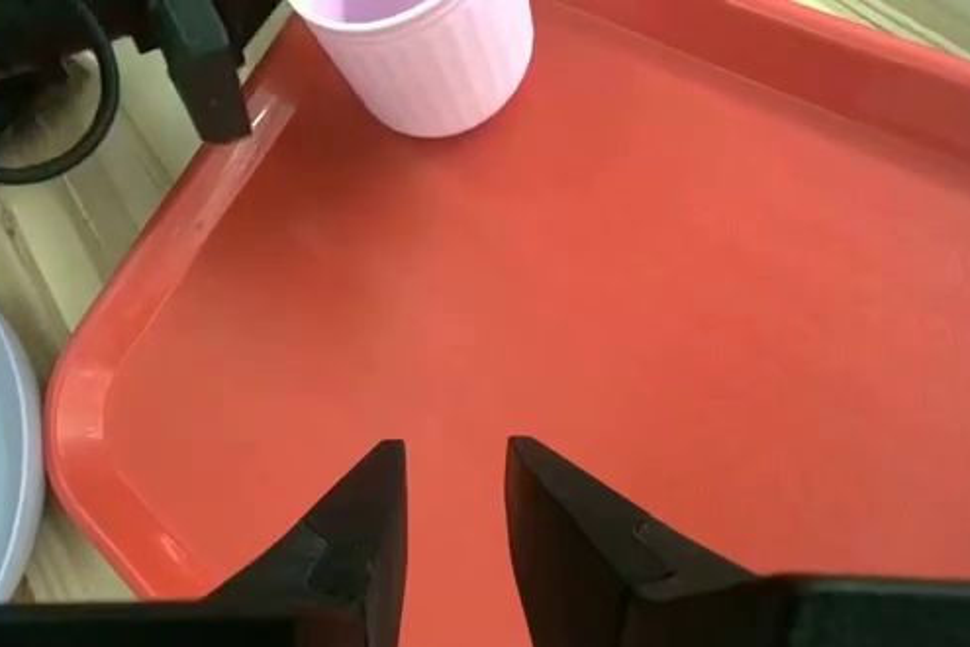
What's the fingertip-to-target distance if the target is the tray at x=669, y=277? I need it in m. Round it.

0.19 m

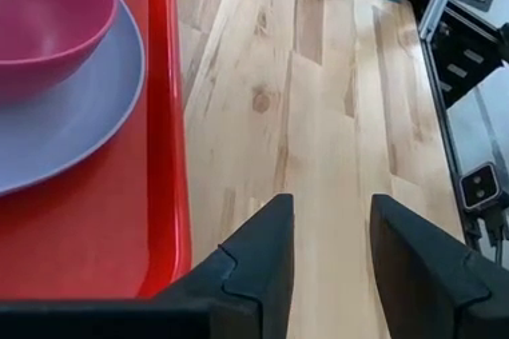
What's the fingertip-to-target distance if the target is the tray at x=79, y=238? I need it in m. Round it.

0.21 m

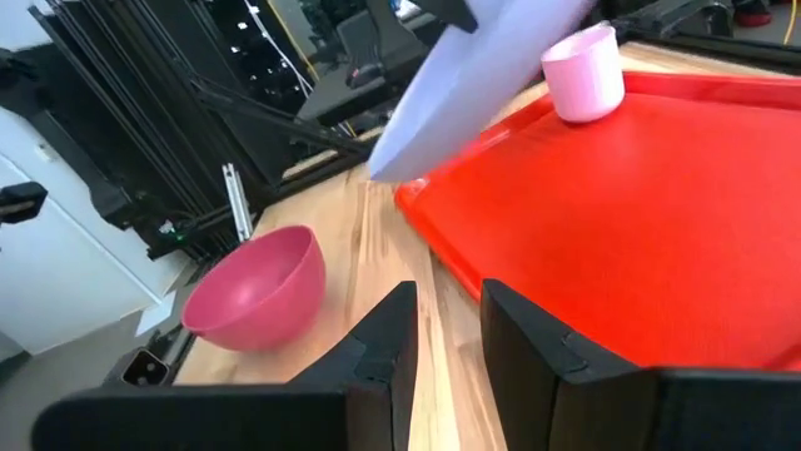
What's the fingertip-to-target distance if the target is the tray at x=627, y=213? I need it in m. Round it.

0.30 m

